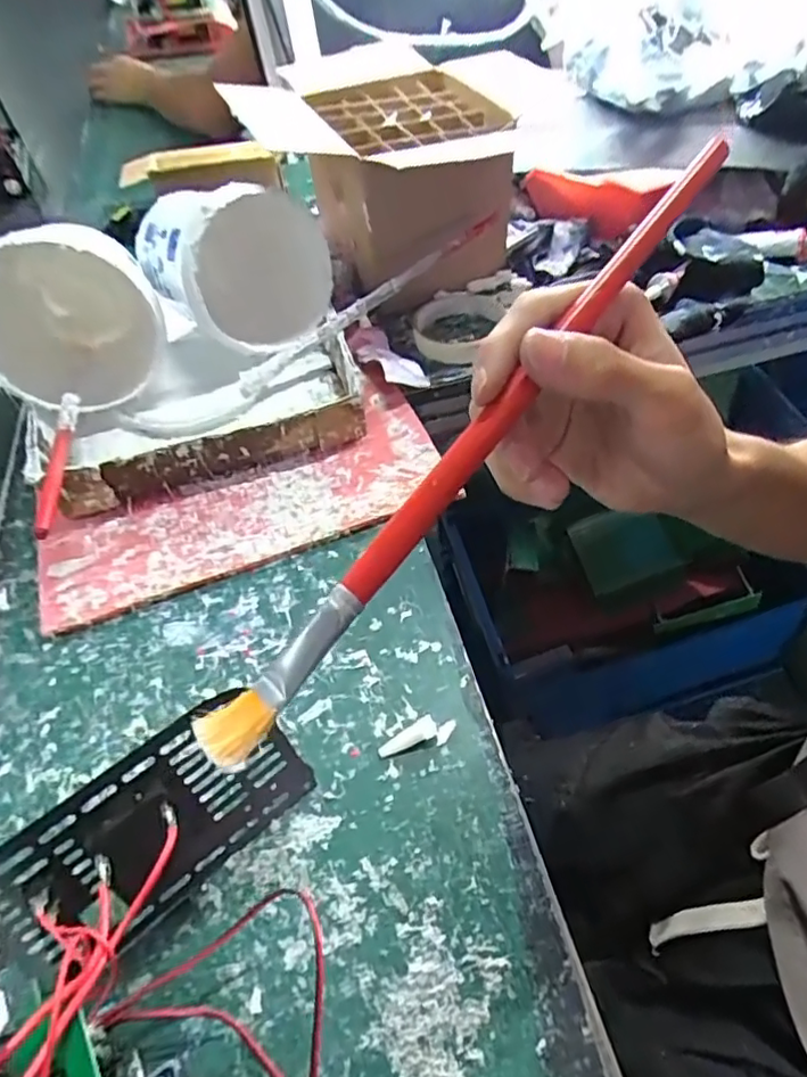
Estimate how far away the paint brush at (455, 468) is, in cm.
20.2
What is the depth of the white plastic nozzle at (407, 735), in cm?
34.0
